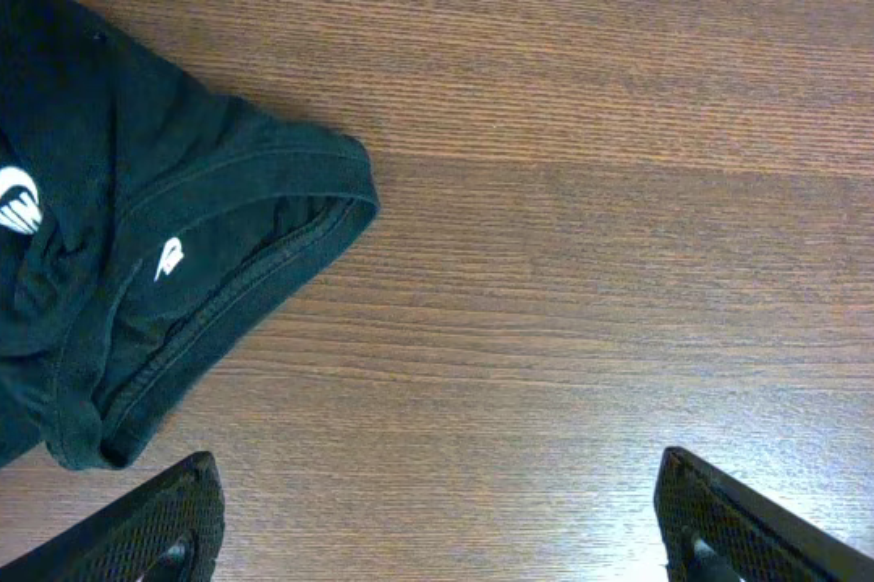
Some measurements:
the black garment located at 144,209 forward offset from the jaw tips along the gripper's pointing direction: 0.12 m.
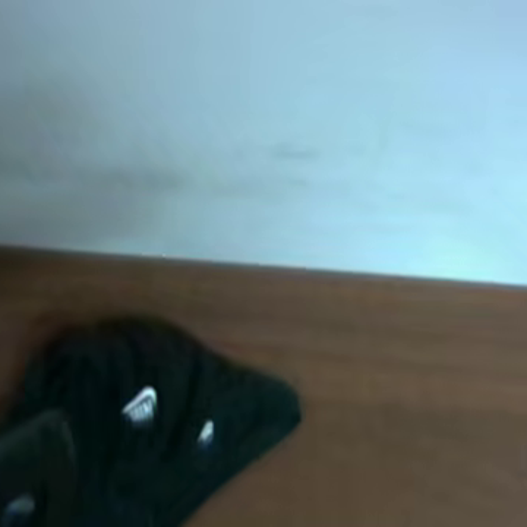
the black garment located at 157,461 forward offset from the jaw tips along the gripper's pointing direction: 0.21 m.
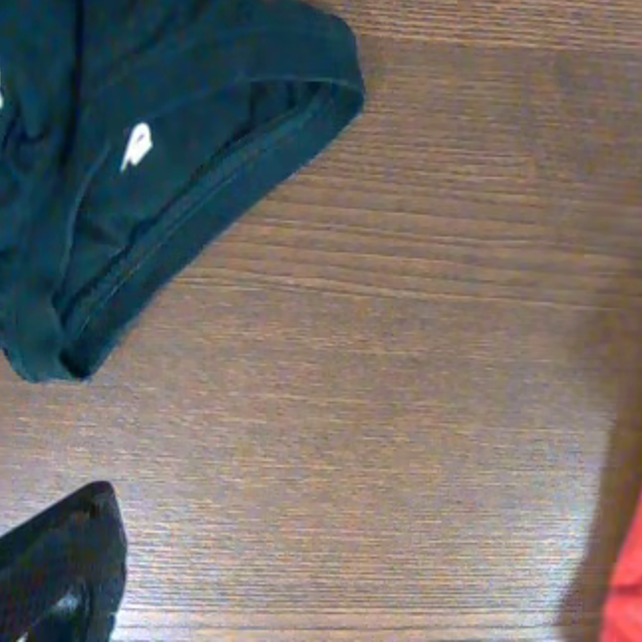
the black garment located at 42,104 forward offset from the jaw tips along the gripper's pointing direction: 0.17 m.
